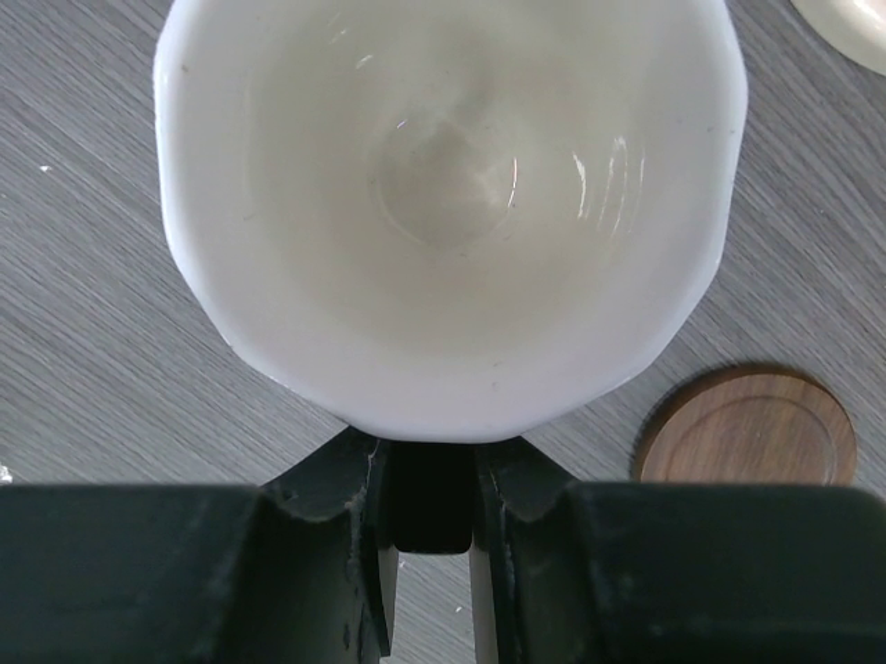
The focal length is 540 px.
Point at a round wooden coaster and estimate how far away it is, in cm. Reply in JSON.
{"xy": [749, 428], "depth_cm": 21.4}
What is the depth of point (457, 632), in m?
0.244
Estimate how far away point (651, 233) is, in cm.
8.7
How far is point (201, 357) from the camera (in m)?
0.206
